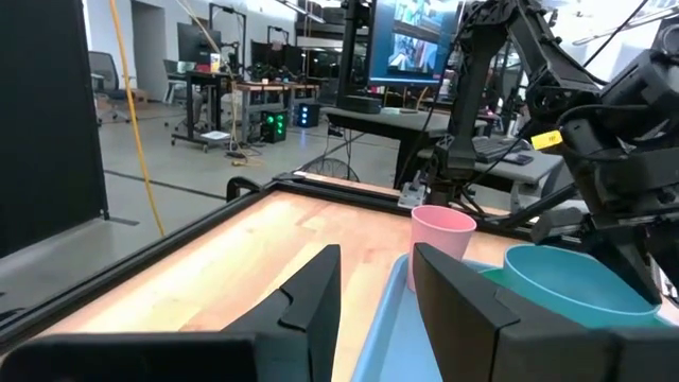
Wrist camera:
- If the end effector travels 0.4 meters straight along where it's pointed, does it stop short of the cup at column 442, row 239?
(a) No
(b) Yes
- a
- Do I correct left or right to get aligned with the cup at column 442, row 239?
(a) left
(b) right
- b
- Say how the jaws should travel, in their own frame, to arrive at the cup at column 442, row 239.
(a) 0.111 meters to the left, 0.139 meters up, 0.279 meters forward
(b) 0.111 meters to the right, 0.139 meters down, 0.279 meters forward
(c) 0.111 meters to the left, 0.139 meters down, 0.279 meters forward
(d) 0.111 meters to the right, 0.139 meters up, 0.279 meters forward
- b
